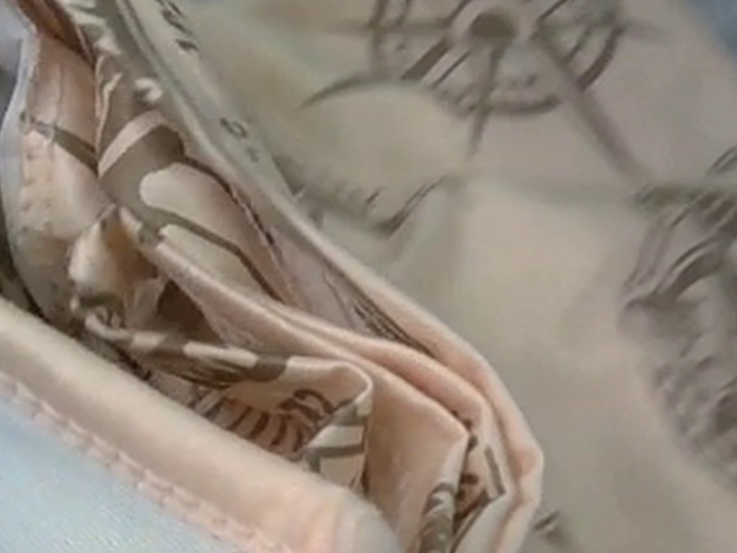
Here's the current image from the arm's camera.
Operator: In this photo, does the surface at (655, 231) lie less than 600 millimetres from the point the shot was taken from? True or false?
Robot: True
Operator: From the viewpoint of this shot, is the surface at (446, 479) under 200 millimetres away? True or false?
Robot: True
Operator: I need the actual distance from the surface at (621, 285) to the surface at (722, 528), not the on-screen one.
Robot: 66 millimetres
Operator: Is the surface at (200, 14) set back farther from the camera than the surface at (621, 285)? True or false?
Robot: True
Operator: Estimate depth: the surface at (681, 166).
Robot: 286 millimetres
Operator: distance the surface at (456, 293) and the surface at (446, 479)
Robot: 142 millimetres
